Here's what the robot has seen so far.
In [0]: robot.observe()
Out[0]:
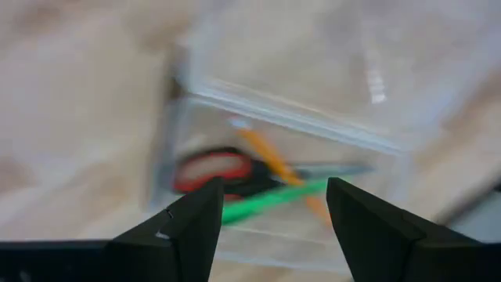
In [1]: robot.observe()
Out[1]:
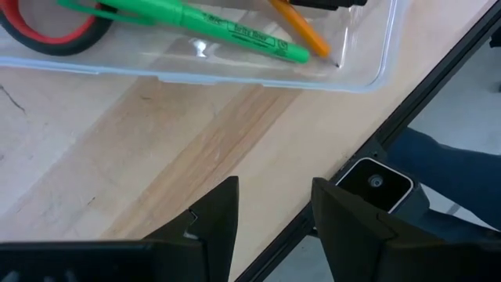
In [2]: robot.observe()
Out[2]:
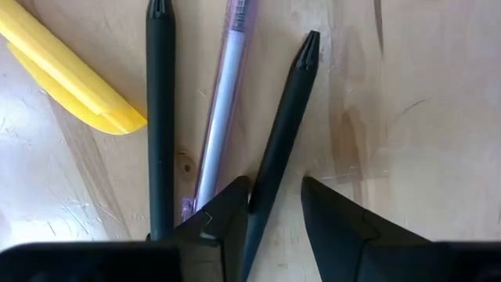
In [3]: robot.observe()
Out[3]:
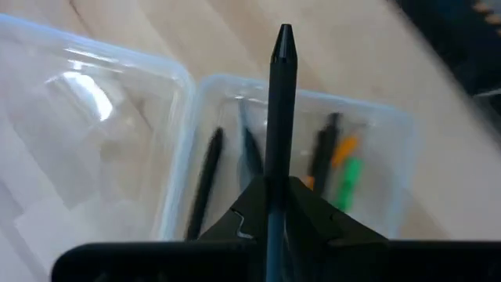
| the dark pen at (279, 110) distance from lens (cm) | 9.3 |
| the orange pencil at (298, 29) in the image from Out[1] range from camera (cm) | 15.0 |
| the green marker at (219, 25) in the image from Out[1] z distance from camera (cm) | 12.6 |
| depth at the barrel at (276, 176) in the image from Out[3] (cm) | 9.7 |
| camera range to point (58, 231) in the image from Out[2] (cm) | 11.9 |
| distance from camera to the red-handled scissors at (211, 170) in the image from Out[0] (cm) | 23.2 |
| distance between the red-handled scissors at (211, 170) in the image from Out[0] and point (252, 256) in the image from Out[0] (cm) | 10.9 |
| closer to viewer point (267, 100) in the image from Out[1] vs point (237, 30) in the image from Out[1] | point (237, 30) in the image from Out[1] |
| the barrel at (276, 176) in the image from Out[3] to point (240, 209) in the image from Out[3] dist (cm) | 2.7 |
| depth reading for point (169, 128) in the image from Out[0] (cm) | 21.6 |
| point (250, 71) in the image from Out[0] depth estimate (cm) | 22.0 |
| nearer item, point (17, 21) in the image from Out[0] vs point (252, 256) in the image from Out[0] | point (17, 21) in the image from Out[0] |
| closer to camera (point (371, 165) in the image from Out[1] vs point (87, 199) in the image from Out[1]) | point (87, 199) in the image from Out[1] |
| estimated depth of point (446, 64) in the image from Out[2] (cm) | 9.2 |
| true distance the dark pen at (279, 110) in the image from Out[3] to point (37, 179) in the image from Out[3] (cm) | 20.9 |
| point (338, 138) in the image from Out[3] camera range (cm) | 17.9 |
